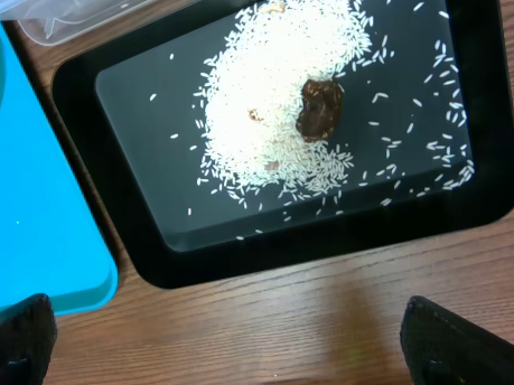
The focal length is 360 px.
### Left or right: which way must the jaws travel to line up with the black tray @ x=201, y=260?
left

### Robot, how far forward along the approach axis is the black tray @ x=201, y=260 from your fingertips? Answer in millimetres. No need to be exact.
187 mm

